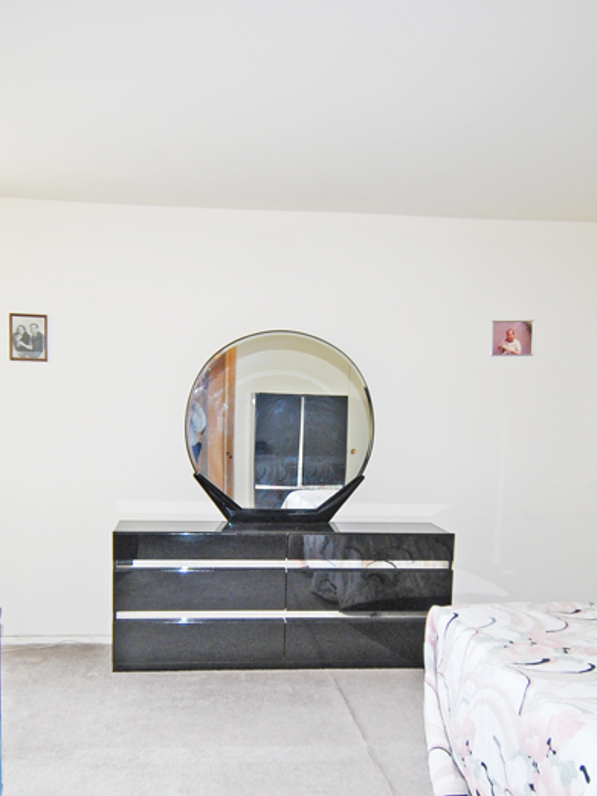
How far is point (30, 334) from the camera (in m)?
4.560
